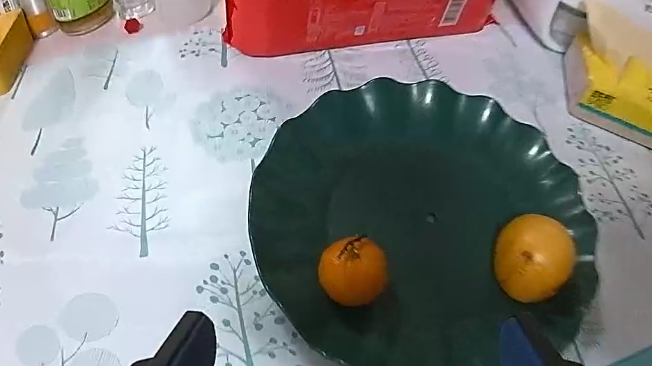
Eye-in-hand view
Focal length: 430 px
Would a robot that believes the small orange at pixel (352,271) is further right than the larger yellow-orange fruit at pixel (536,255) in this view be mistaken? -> Yes.
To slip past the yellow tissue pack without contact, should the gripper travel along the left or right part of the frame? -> Left.
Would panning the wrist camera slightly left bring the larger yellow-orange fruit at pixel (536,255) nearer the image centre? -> No.
